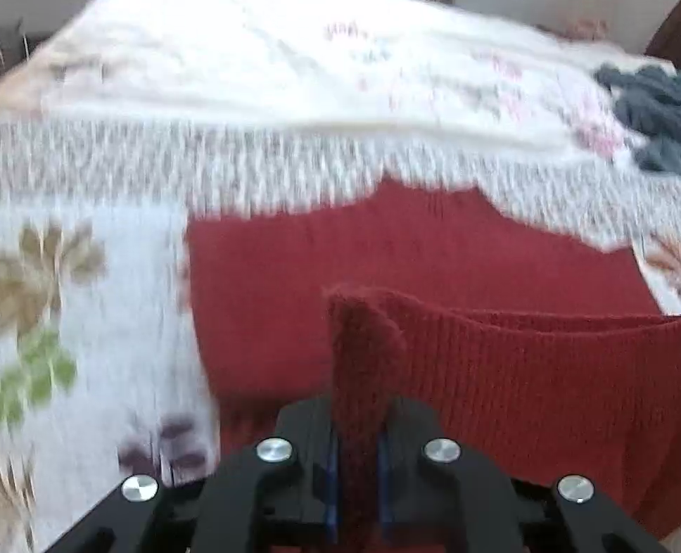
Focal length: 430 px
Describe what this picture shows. A black gripper holds part of a dark red knitted garment above a surface covered with patterned fabric.
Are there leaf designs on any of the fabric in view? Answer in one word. Yes
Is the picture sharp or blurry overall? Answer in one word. Blurry
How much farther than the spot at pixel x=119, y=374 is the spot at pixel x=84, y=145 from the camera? ~16.6 centimeters
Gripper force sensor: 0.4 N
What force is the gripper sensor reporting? The gripper sensor is reporting 0.4 N.
